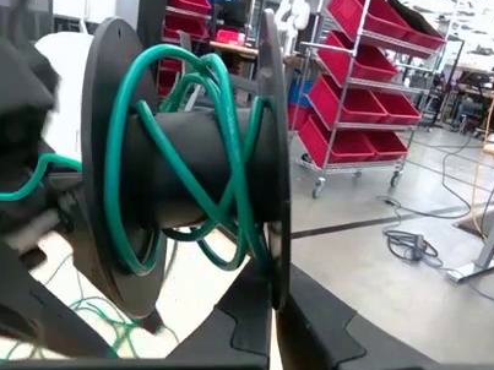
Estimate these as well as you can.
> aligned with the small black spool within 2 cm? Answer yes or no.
no
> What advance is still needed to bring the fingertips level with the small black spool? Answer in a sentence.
The remaining forward travel before the fingers are even with the small black spool is 1.4 cm.
